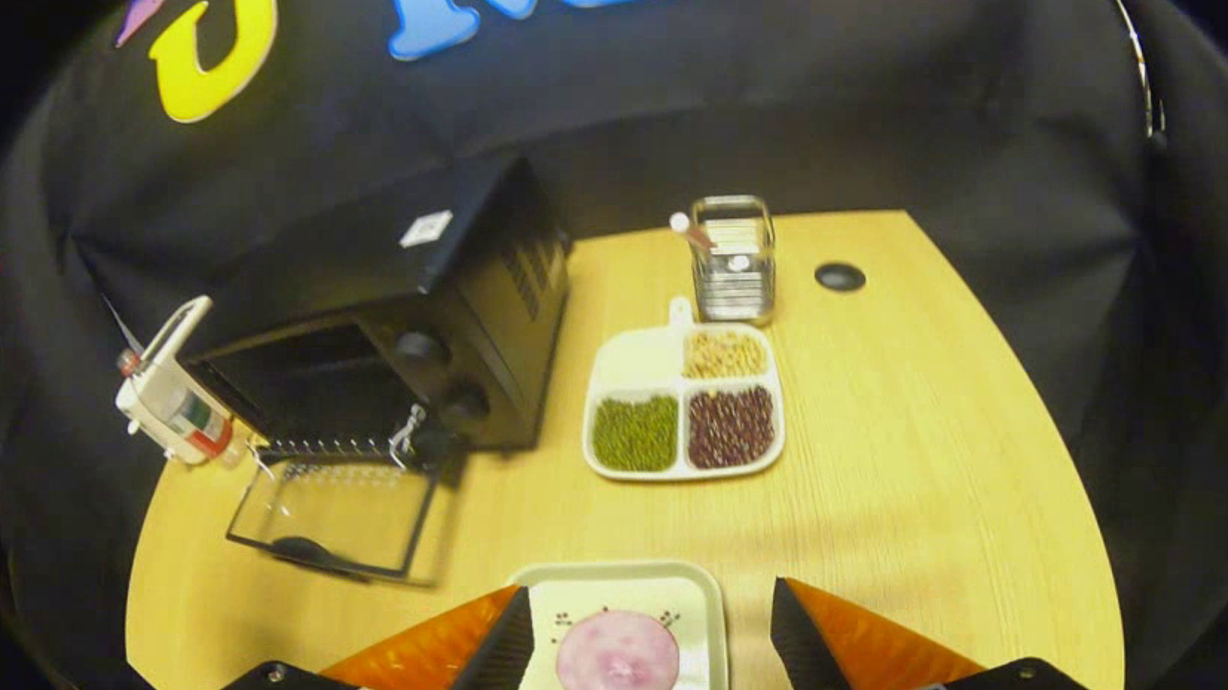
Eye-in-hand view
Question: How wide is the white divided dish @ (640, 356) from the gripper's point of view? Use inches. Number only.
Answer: 6.2

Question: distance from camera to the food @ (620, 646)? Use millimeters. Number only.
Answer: 260

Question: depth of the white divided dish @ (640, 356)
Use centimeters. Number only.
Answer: 41.7

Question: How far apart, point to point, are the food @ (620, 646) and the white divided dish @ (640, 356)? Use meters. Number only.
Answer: 0.268

